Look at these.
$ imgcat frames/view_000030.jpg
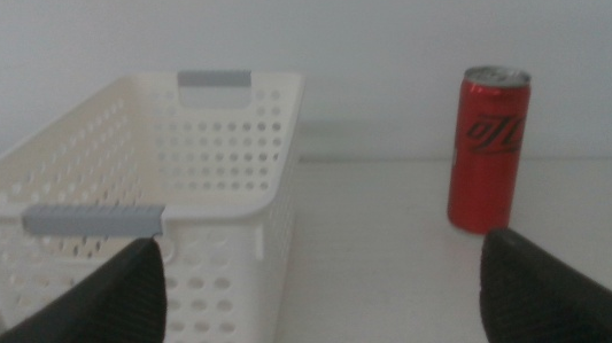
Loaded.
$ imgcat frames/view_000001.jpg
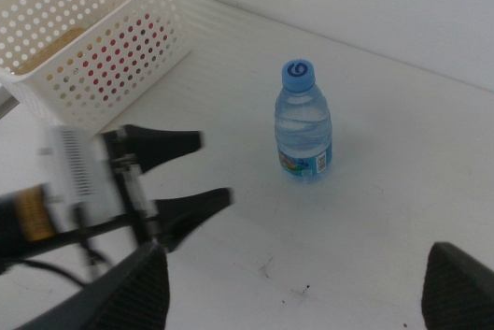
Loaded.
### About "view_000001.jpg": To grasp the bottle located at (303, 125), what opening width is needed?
6.1 cm

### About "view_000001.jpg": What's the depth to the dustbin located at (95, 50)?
53.1 cm

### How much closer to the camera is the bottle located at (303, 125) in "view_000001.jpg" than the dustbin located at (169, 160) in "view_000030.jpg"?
10.1 cm

